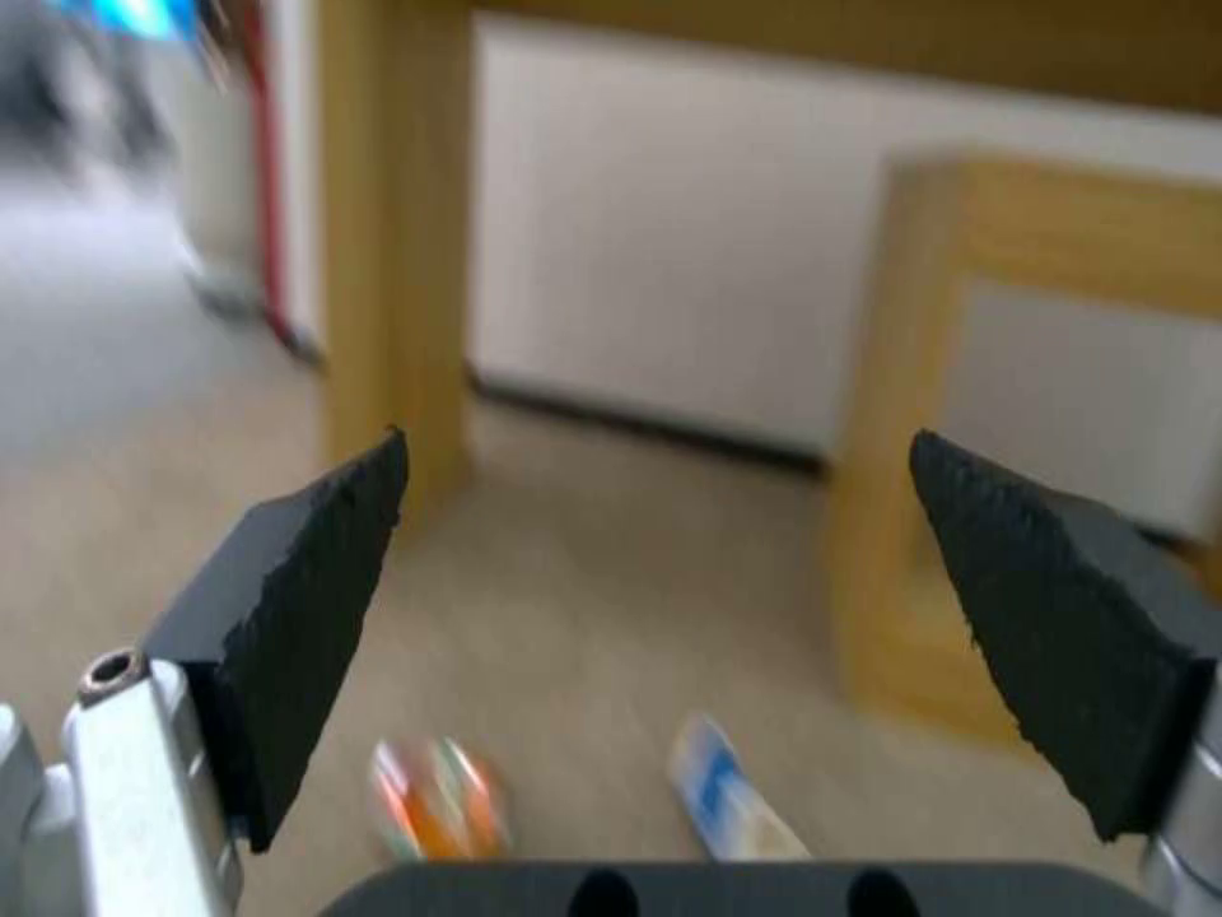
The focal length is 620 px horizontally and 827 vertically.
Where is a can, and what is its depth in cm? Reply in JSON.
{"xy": [439, 796], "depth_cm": 50.8}
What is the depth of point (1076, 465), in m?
1.15
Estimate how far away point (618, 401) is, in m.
1.31
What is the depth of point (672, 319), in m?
1.25
